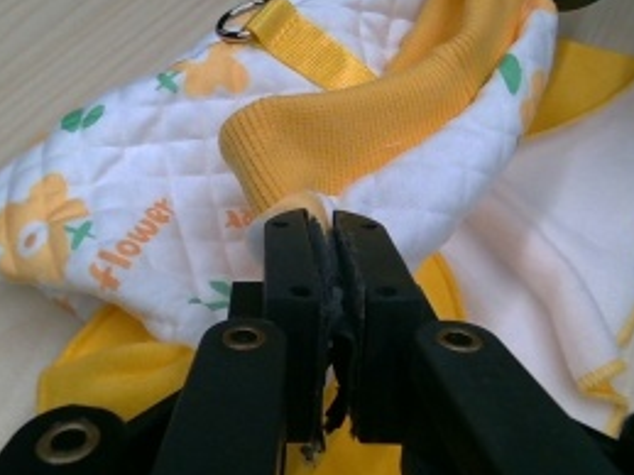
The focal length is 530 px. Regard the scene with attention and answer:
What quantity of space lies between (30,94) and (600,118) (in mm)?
230

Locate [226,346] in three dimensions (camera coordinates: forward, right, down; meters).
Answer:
(0.069, -0.012, 0.014)

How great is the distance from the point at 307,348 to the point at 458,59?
7.9 cm

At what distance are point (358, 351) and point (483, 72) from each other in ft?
0.277

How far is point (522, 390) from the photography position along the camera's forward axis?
6.3 cm

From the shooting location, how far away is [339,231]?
0.096 meters

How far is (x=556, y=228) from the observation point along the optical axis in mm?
189

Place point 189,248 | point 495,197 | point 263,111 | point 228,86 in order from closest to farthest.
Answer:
point 263,111 → point 189,248 → point 228,86 → point 495,197

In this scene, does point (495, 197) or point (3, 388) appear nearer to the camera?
point (3, 388)

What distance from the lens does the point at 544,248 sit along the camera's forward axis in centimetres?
18.4

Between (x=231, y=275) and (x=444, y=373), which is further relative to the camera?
(x=231, y=275)

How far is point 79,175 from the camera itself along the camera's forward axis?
0.130 meters

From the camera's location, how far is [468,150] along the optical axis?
4.65 inches

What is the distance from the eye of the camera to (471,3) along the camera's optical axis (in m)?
0.138

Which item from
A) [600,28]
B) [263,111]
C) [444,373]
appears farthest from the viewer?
[600,28]

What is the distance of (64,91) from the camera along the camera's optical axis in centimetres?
20.6

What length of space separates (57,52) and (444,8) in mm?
162

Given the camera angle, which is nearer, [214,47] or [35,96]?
[214,47]

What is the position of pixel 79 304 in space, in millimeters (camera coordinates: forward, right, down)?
(148, -69, 19)

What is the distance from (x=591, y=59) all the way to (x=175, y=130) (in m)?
0.180

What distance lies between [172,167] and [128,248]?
0.082 feet

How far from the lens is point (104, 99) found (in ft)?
0.476

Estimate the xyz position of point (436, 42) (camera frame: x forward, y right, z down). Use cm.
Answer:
(15.3, 3.4, -5.5)
